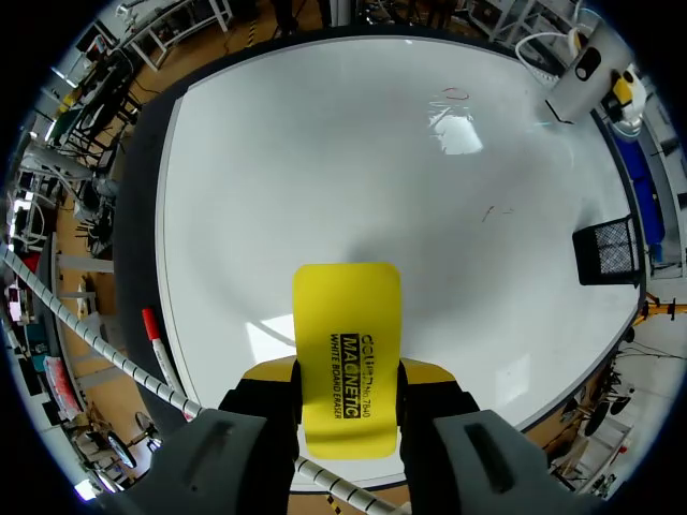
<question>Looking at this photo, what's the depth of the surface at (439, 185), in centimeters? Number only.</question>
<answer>18.8</answer>
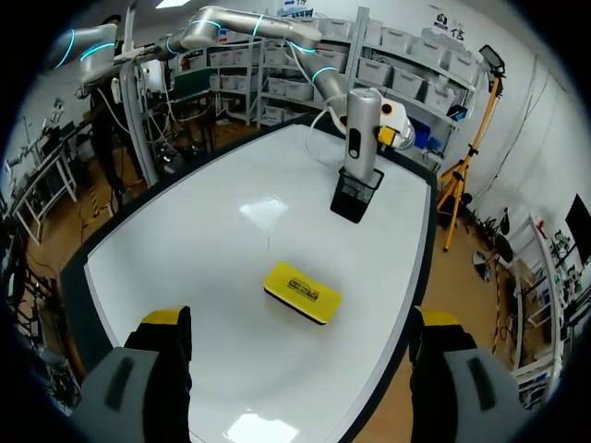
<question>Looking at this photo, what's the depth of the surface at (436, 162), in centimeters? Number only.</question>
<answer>163.3</answer>
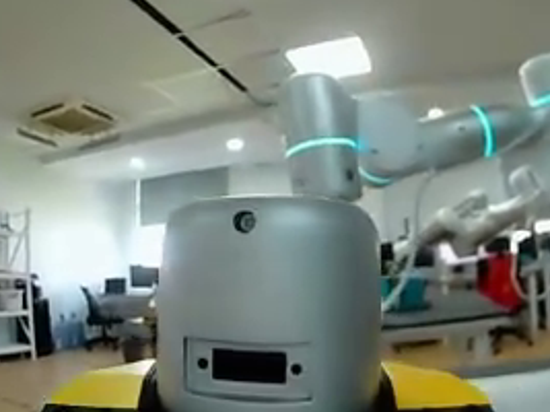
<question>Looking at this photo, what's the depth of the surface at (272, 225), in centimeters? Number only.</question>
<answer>7.9</answer>
